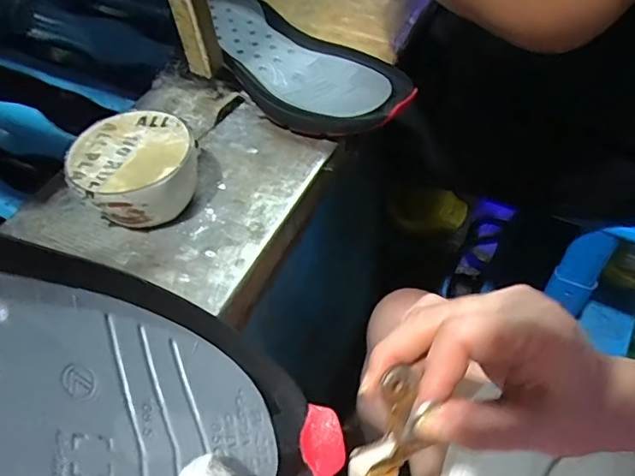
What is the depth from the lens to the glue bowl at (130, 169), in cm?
46.7
